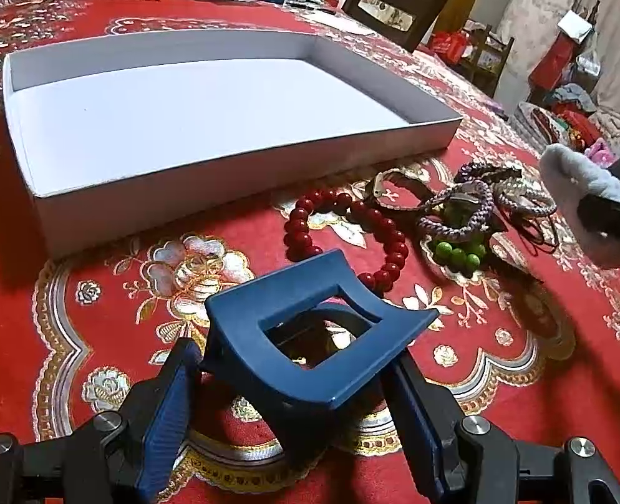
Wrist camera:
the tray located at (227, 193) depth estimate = 18 cm
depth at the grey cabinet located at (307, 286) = no grey cabinet in this image
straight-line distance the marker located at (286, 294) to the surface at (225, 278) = not in the image
